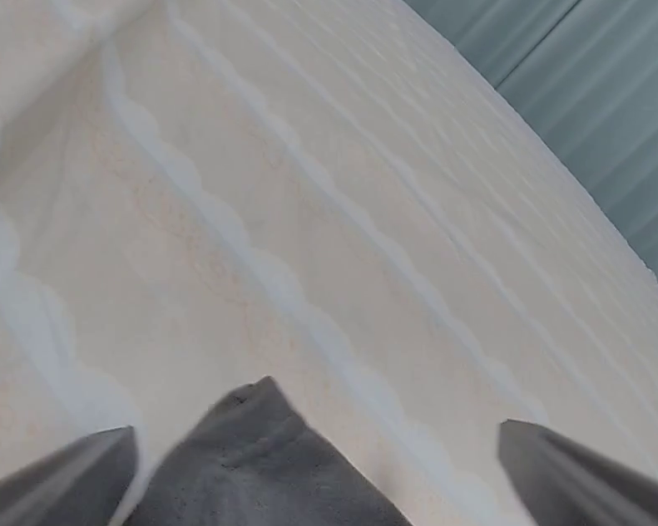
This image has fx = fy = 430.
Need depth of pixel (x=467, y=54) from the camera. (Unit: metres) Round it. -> 1.12 metres.
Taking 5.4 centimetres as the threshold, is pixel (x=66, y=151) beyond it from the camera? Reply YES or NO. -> YES.
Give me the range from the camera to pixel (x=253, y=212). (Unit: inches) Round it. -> 7 inches.
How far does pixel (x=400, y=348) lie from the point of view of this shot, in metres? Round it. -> 0.18 metres.
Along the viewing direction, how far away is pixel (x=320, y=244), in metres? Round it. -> 0.19 metres.
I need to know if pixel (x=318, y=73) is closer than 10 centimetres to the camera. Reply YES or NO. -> NO.
